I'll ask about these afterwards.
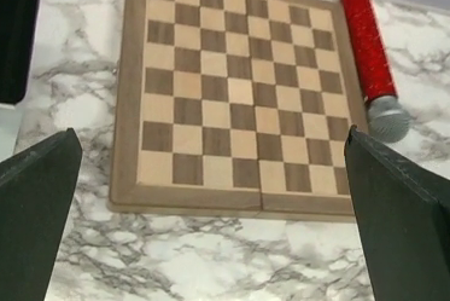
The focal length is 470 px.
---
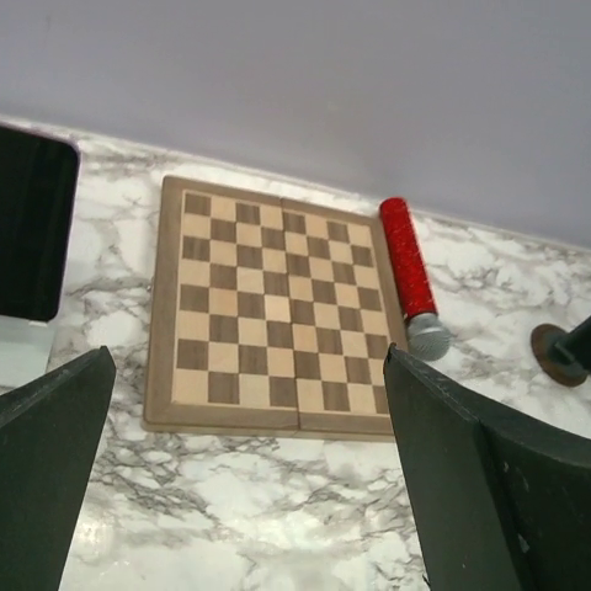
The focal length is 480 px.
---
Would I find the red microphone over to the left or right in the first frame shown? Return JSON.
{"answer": "right"}
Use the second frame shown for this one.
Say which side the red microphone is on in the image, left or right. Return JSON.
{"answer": "right"}
